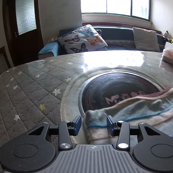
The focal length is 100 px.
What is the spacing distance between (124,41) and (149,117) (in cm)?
185.3

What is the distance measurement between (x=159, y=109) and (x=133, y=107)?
73 millimetres

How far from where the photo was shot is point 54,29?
5.103 ft

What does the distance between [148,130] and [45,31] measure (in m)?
2.004

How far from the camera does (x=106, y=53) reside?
0.458 m

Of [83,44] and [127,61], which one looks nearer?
[127,61]

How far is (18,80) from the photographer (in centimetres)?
33.7

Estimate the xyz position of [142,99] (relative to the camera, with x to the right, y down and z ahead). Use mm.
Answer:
(120, 26, 188)

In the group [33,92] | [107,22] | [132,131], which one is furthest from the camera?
[107,22]

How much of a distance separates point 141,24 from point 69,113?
3.006 meters

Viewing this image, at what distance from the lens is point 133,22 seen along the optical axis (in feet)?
6.652

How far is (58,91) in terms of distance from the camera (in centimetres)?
25.9

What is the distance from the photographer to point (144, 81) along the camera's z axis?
0.274 m

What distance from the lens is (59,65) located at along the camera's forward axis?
38.8cm

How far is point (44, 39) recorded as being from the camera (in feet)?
5.300

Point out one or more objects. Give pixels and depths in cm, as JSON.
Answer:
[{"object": "dark round inset", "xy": [113, 86], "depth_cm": 26.4}, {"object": "sofa", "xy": [114, 38], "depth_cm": 162.6}, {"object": "table", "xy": [27, 86], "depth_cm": 29.3}, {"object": "striped cloth", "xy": [153, 112], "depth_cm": 17.1}]

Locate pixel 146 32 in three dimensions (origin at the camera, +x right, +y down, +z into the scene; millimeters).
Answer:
(1125, -1078, 1451)

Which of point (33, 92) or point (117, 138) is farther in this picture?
point (33, 92)
